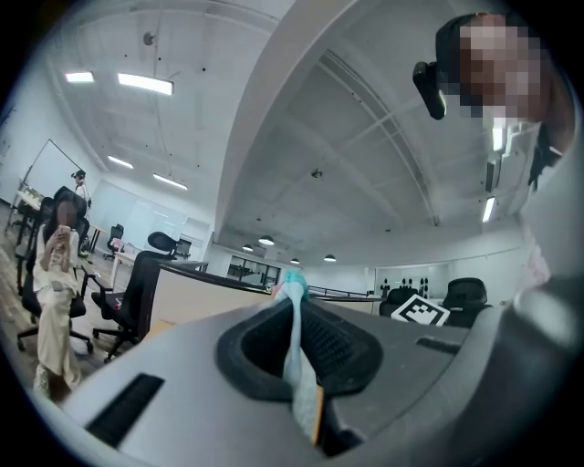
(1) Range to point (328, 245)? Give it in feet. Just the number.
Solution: 21.8
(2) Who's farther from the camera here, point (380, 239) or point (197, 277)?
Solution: point (380, 239)
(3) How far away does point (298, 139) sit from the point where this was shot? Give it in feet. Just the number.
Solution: 7.9
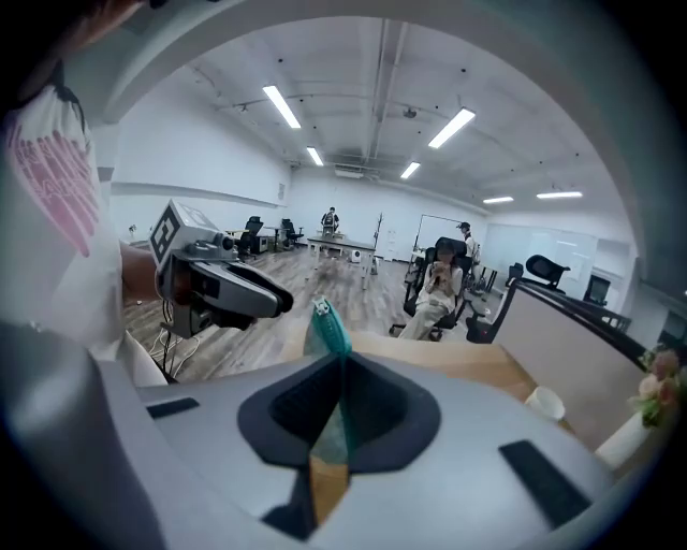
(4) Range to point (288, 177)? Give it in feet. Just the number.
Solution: 17.8
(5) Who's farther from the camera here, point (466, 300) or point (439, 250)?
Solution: point (439, 250)
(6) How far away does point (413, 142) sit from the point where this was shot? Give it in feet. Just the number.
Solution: 11.0
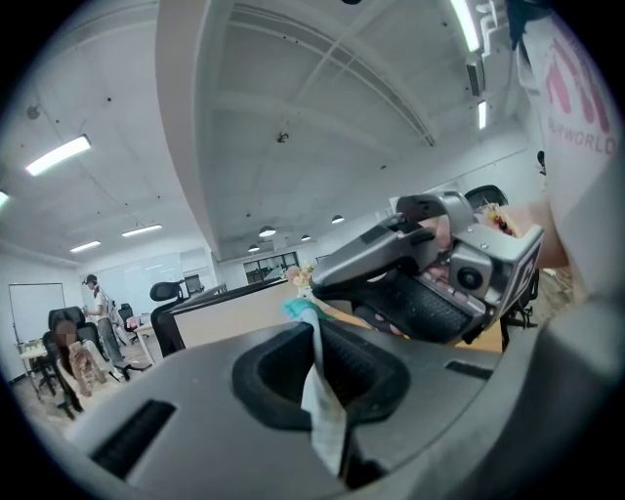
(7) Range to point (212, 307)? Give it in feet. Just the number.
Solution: 1.8
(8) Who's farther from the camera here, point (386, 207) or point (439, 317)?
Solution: point (386, 207)
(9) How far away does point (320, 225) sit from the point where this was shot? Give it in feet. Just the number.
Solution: 23.8
